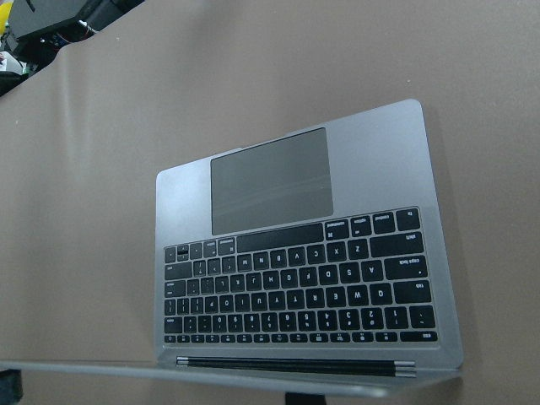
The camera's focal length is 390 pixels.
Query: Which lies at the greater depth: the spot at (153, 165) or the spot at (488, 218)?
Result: the spot at (153, 165)
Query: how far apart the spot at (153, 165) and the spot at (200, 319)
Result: approximately 8.0 in
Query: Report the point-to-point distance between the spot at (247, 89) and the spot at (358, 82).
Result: approximately 5.0 in
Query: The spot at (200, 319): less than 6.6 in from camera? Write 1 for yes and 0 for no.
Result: 0
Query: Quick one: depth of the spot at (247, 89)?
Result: approximately 17.0 in
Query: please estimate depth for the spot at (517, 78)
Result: approximately 11.7 in
